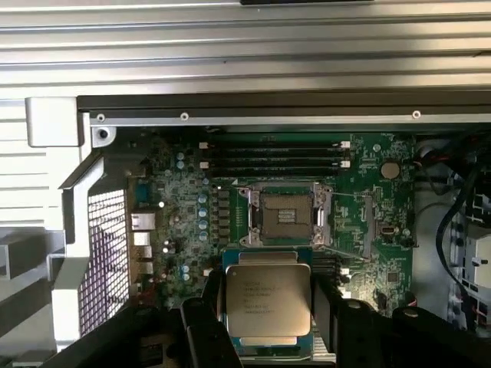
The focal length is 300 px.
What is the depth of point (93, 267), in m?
0.216
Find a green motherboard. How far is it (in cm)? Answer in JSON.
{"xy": [222, 191], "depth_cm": 33.0}
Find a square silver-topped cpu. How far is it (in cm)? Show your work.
Position in the image: (268, 295)
Edges: (226, 301), (310, 300)
Size in pixels = √((310 - 226)² + (301 - 300)²) = 84 px
True size ≈ 3.7 cm
Depth = focal length · true size / size in pixels = 300 · 3.7 / 84 = 13.2 cm
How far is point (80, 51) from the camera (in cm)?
34.7
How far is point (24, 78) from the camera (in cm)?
34.1
